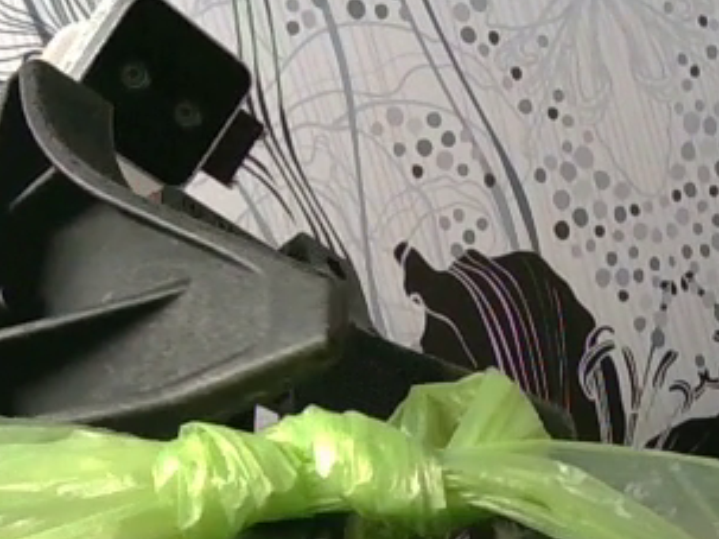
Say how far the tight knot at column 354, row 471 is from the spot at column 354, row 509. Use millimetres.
About 5 mm
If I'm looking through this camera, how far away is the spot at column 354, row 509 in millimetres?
About 114 mm
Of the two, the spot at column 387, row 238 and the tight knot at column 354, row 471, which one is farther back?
The spot at column 387, row 238
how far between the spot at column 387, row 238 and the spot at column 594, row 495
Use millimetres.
About 586 mm
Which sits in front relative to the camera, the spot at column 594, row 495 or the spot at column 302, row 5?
The spot at column 594, row 495
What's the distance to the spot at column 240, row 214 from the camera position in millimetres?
About 671 mm
